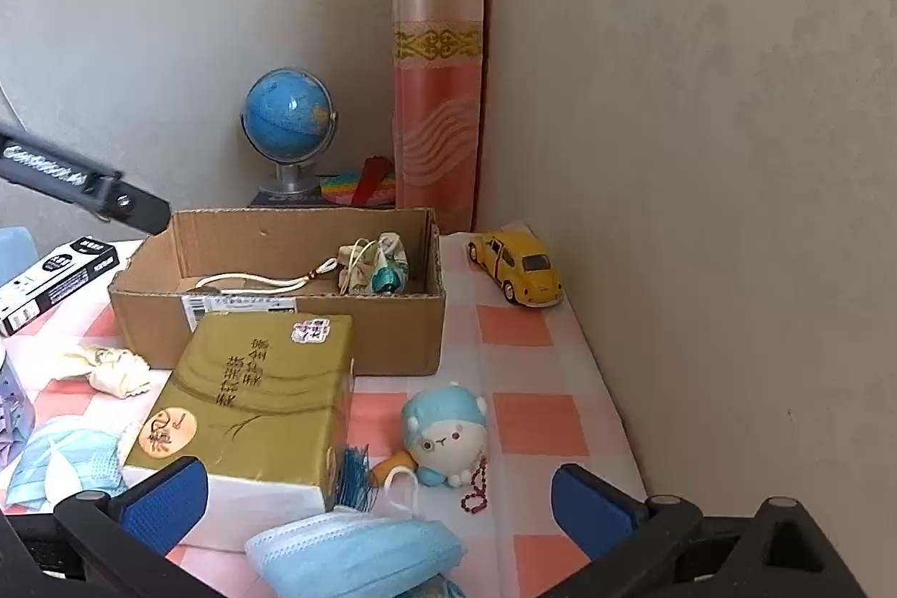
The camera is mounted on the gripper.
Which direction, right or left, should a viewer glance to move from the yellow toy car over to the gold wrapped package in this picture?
Left.
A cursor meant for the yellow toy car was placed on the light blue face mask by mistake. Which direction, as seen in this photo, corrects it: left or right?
Right.
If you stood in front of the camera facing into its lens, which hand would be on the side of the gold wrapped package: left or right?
Right.
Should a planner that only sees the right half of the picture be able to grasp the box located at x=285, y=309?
No.
